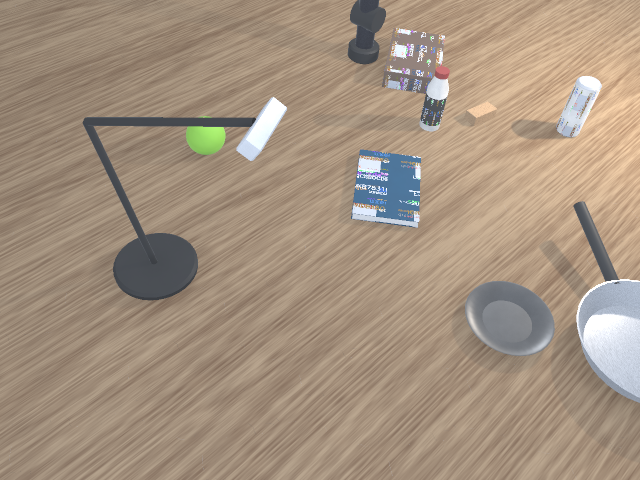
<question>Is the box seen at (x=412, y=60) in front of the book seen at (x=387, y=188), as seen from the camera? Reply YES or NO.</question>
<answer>NO</answer>
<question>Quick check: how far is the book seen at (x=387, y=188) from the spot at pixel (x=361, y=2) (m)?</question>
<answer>Somewhere around 0.51m.</answer>
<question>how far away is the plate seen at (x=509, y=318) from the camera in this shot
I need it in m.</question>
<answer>Around 1.04m.</answer>
